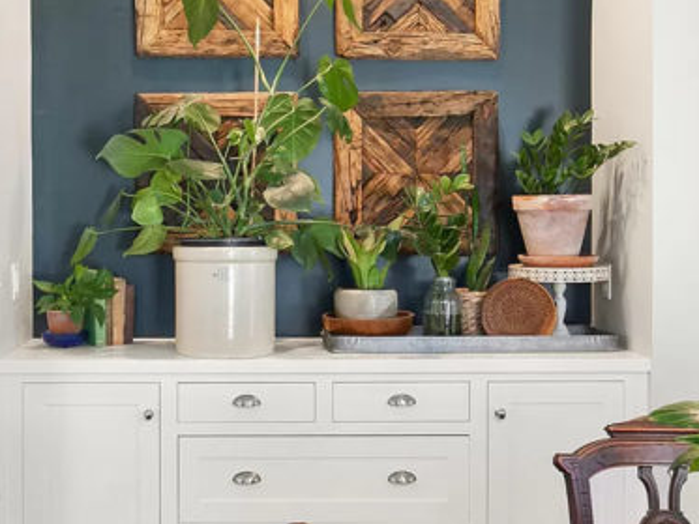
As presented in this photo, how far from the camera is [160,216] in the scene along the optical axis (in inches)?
119

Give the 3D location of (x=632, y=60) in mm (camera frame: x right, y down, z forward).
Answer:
(832, -602, 3122)

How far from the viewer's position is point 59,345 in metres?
3.11

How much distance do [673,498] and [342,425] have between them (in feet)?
3.66

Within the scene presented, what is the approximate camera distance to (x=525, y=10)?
3466 millimetres

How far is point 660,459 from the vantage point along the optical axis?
2082 millimetres

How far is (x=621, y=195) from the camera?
323 centimetres

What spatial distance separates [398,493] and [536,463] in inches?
15.9

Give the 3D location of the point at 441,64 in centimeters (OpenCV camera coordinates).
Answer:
(30, -66, 345)

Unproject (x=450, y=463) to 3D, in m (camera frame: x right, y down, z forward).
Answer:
(0.28, 0.57, 3.02)

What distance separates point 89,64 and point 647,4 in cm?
174

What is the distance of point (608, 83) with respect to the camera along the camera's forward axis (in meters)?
3.33

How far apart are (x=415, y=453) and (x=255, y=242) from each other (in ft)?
2.51

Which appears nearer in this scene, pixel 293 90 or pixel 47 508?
pixel 47 508

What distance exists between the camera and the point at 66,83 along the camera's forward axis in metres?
3.33

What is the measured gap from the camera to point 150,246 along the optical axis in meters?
3.03

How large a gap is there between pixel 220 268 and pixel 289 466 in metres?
0.60

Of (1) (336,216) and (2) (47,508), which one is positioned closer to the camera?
(2) (47,508)

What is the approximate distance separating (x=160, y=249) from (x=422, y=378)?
99 centimetres

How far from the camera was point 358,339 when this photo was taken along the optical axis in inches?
122
